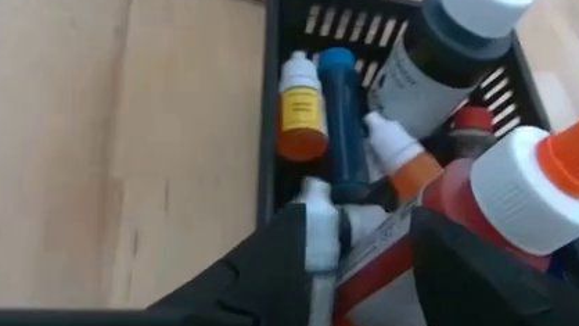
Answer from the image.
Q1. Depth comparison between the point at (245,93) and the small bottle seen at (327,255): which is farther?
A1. point at (245,93)

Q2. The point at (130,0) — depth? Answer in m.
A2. 0.227

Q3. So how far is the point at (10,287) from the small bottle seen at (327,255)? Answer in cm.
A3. 10.6

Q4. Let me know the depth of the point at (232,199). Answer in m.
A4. 0.186

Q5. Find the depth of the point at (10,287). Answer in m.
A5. 0.155

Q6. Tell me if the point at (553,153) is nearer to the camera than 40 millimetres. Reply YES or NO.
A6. NO

